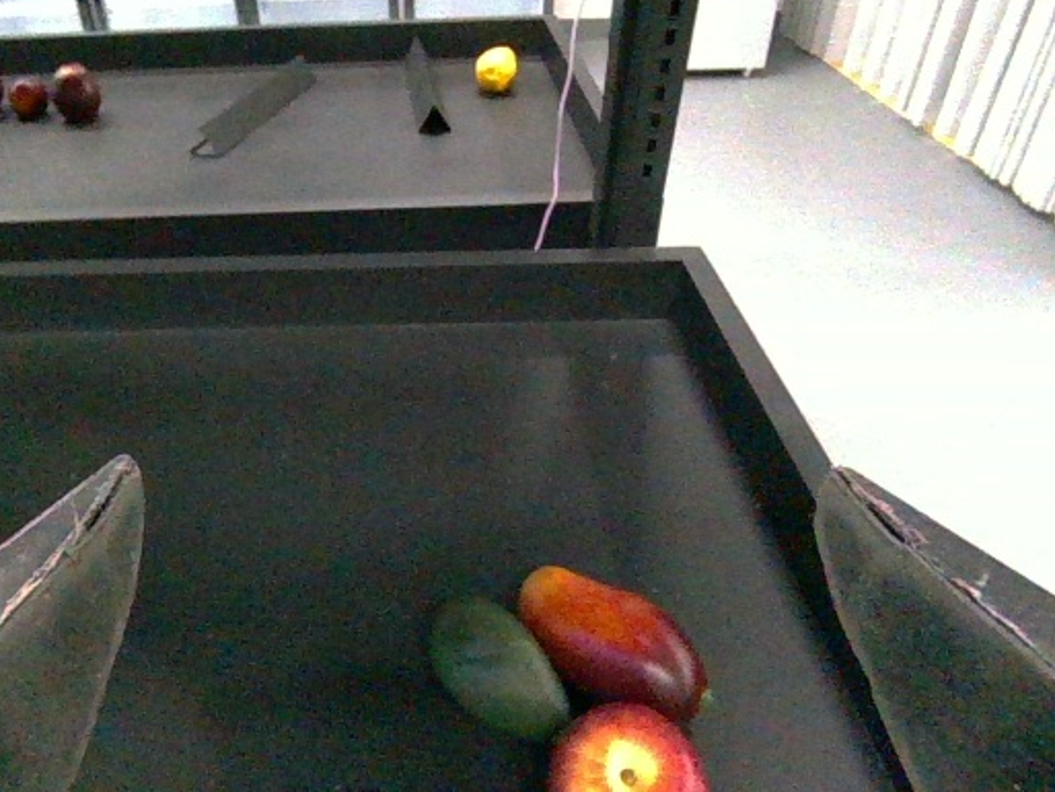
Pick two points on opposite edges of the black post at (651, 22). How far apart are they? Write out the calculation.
Actual size ≈ 6.9 cm
Edge pixels: (611, 16), (692, 29)
Size in the image = √((692 - 611)² + (29 - 16)²) = 82 px
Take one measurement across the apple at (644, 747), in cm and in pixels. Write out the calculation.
Actual size ≈ 6.8 cm
Edge pixels: (556, 747), (692, 747)
Size in the image = 692 - 556 = 136 px
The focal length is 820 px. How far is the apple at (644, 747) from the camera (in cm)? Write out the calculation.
Distance = focal length × actual size / size in the image = 820 × 6.8 / 136 = 41.0 cm
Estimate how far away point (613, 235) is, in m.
0.785
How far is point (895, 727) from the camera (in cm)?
8.7
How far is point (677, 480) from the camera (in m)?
0.648
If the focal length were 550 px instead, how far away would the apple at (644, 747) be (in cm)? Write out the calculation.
Distance = focal length × actual size / size in the image = 550 × 6.8 / 136 = 27.5 cm
